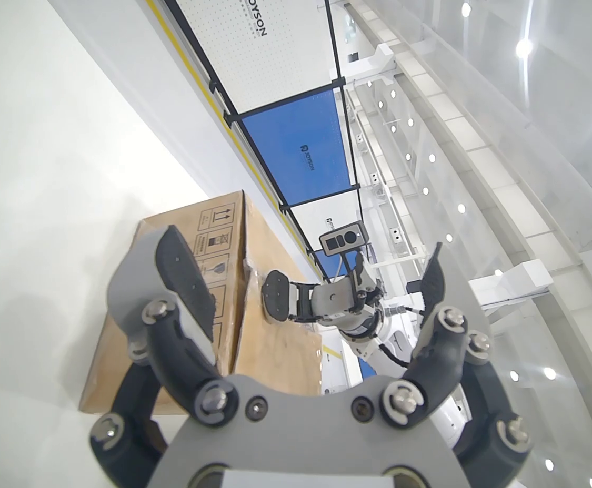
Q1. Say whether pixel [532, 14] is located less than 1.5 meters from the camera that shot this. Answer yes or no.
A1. No.

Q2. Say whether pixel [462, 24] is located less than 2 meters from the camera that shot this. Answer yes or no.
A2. No.

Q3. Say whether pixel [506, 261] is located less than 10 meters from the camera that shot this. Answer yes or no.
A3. Yes.

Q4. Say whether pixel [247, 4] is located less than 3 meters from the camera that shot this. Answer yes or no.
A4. Yes.

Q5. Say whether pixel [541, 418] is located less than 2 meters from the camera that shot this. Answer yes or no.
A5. No.

